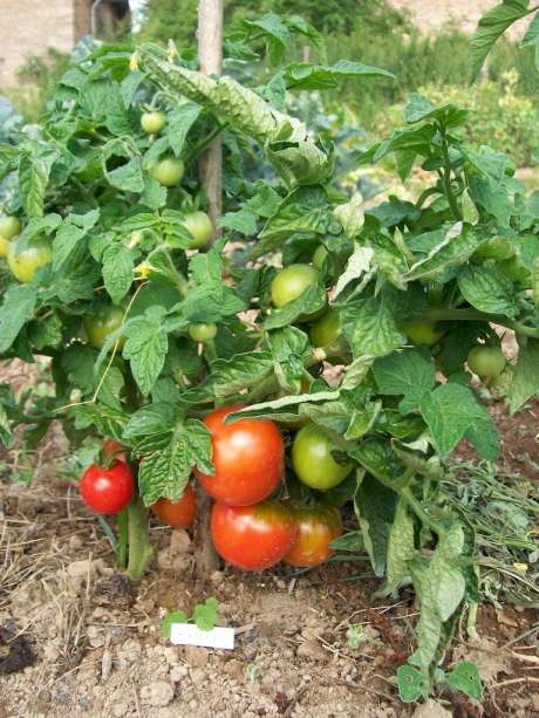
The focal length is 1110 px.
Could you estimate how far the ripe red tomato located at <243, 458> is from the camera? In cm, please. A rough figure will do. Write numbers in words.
Eighty-three centimetres

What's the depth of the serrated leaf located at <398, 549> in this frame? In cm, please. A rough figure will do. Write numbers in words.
Eighty-one centimetres

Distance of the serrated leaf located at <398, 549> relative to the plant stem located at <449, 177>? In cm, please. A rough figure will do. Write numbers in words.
Twenty-eight centimetres

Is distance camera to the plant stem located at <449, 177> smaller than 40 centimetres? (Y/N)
N

